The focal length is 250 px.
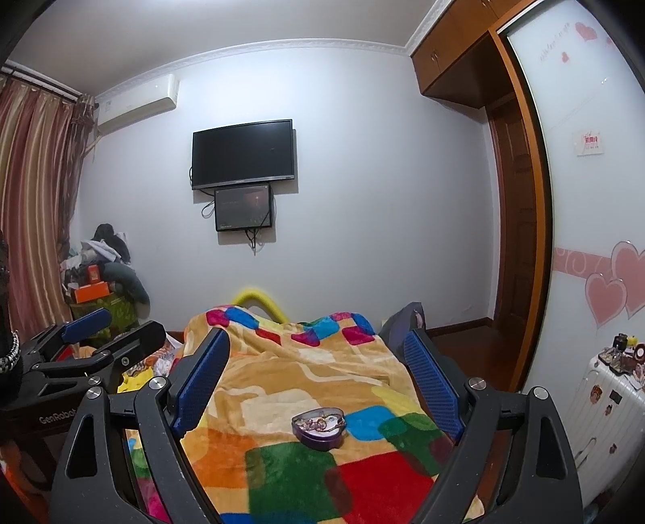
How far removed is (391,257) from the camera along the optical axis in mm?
1756

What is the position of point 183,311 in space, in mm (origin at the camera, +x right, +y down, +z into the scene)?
(-1019, 350, 1730)

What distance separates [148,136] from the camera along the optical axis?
4.896 ft

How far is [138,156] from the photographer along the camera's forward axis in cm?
151.3

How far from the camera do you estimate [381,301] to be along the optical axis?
180.7 centimetres

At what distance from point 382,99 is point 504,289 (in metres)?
1.861

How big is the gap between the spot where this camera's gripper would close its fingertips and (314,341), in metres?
0.889

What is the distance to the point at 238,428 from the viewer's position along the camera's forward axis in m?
0.400

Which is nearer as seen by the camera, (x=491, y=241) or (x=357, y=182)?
(x=357, y=182)

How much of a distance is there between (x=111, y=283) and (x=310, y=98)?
1.993 m

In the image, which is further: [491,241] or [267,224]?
[491,241]

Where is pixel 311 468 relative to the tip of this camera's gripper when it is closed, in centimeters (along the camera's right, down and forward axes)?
(-0.6, 28.9, 17.4)

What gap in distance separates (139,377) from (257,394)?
18.98 inches

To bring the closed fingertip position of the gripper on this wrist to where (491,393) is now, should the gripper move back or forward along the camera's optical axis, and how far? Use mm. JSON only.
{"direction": "back", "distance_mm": 57}

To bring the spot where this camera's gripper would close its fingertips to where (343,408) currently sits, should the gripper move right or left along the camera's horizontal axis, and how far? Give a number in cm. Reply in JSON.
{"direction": "right", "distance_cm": 6.0}

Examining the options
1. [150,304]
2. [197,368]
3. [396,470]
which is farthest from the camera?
[150,304]

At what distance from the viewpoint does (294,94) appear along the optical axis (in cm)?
152.3

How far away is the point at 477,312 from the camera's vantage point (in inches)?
74.98

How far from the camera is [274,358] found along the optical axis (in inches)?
25.67

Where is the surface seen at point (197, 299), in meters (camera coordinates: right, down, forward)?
(-0.880, 0.247, 1.723)

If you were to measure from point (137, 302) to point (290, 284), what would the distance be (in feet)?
4.304

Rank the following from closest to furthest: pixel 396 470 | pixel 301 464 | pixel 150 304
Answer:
1. pixel 396 470
2. pixel 301 464
3. pixel 150 304

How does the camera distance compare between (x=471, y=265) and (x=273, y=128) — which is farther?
(x=471, y=265)

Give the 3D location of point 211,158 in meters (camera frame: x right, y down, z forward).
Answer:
(-0.708, -0.749, 1.499)

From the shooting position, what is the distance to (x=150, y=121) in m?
1.471

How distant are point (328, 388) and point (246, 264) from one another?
1307mm

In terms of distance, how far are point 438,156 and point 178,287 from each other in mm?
2264
